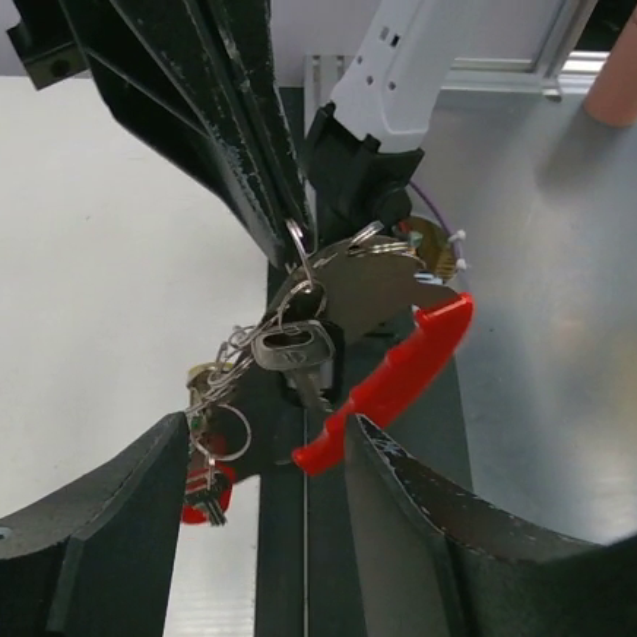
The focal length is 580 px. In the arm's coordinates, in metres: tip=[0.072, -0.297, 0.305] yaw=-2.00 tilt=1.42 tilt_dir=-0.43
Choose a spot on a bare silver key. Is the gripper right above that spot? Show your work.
Bare silver key: pixel (298, 349)
Where the gripper would land: (261, 596)
Offset right in the picture: about 0.010 m
Offset up in the picture: about 0.030 m
Picture right, in the arm's axes = (cos(yaw), sin(yaw)) = (cos(-2.00), sin(-2.00)) = (-0.416, -0.909)
Picture up, in the arm's axes = (-sin(yaw), cos(yaw)) = (0.909, -0.416)
Move = offset right * picture right + offset up * picture up = 0.010 * (-0.416, -0.909) + 0.030 * (0.909, -0.416) = (0.023, -0.022) m
Target = tip + move = (0.072, -0.297) + (0.023, -0.022) = (0.095, -0.319) m
Length of the move = sqrt(0.023^2 + (-0.022)^2) = 0.032 m
Lined up (within 0.02 m)? 0.032 >= 0.02, so no
